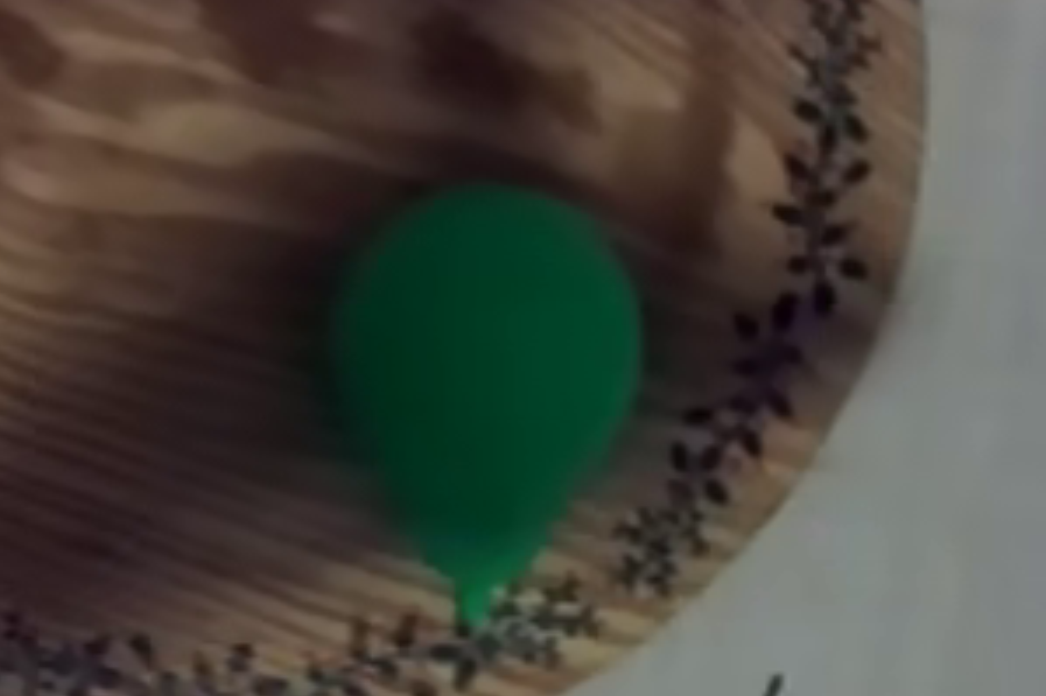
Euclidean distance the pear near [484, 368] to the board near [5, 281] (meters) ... 0.110
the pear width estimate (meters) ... 0.061
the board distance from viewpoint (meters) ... 0.257
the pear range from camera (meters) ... 0.244
